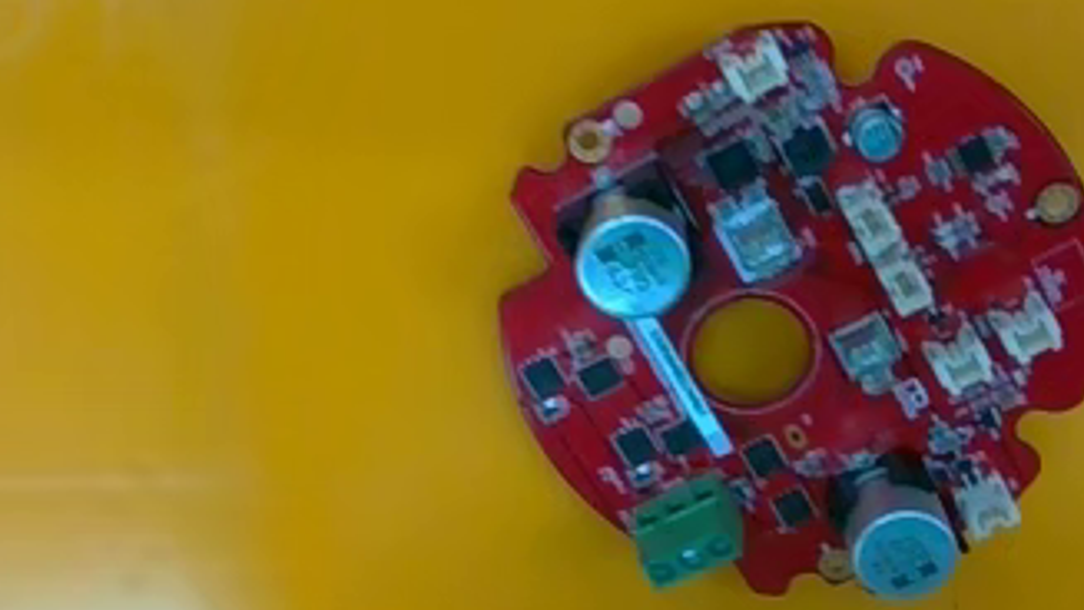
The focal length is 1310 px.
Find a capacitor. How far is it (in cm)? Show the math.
Pixel: (893, 535)
Edge pixels: (883, 467), (915, 596)
Apparent span = √((915 − 883)² + (596 − 467)²) = 133 px
Physical span ≈ 2.0 cm
Depth = focal length × physical span / apparent span = 1310 × 2.0 / 133 = 19.7 cm
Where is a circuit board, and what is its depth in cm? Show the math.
Pixel: (933, 263)
Edge pixels: (550, 457), (1072, 168)
Apparent span = √((1072 − 550)² + (457 − 168)²) = 597 px
Physical span ≈ 9.0 cm
Depth = focal length × physical span / apparent span = 1310 × 9.0 / 597 = 19.7 cm
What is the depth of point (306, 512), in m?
0.22
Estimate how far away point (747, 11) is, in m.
0.19
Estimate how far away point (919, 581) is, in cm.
19.7
